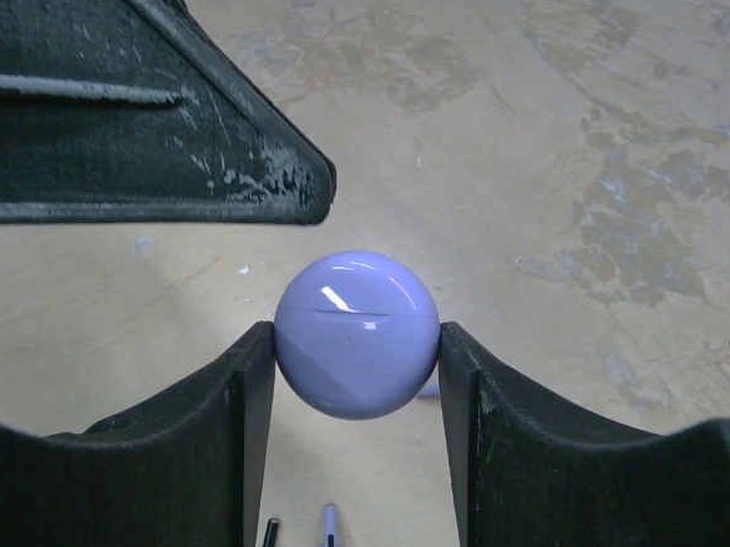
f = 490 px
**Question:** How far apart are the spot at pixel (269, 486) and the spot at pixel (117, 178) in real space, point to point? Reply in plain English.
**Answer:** The direct distance between the spot at pixel (269, 486) and the spot at pixel (117, 178) works out to 224 mm.

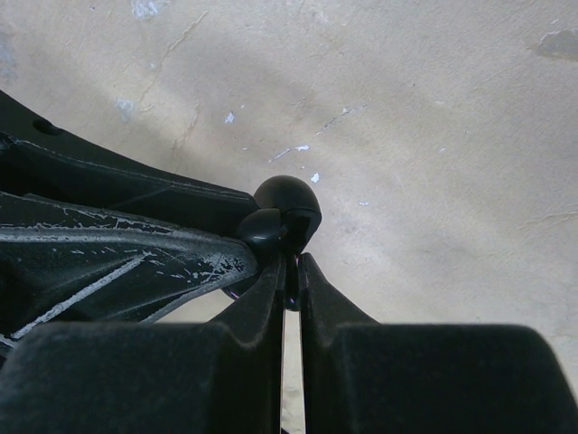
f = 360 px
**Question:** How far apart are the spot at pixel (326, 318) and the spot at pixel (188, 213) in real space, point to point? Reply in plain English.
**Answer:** The direct distance between the spot at pixel (326, 318) and the spot at pixel (188, 213) works out to 70 mm.

